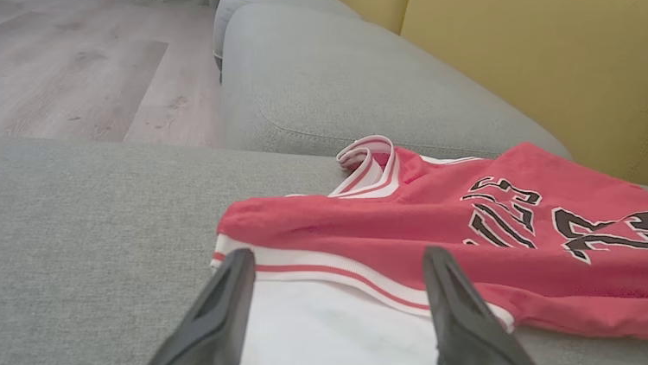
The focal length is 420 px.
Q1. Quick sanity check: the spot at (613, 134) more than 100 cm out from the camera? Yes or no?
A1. No

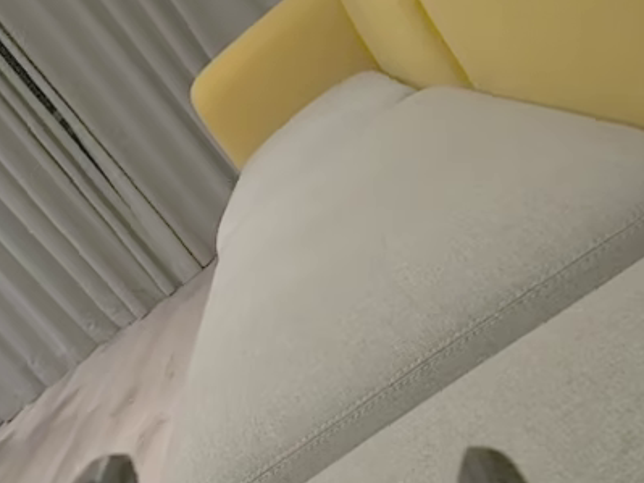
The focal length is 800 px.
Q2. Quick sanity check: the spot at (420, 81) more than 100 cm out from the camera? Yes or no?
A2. Yes

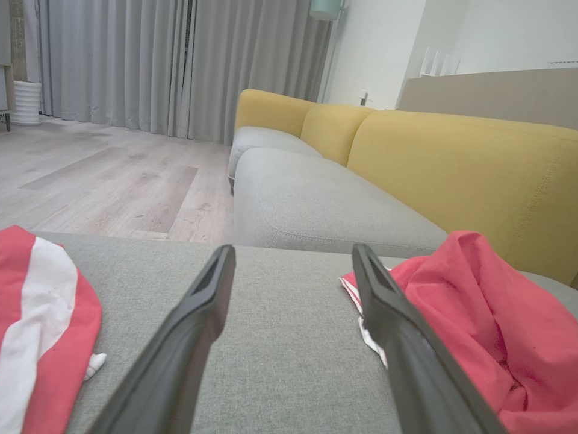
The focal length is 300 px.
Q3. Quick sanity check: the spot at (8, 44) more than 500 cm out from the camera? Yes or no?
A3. No

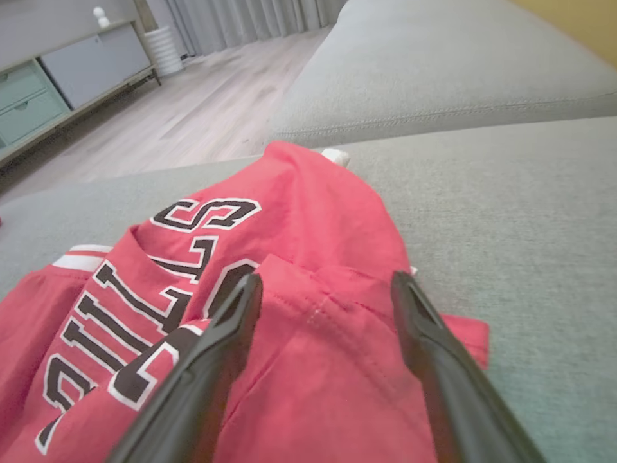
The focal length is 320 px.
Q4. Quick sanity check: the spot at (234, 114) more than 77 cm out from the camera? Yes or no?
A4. Yes

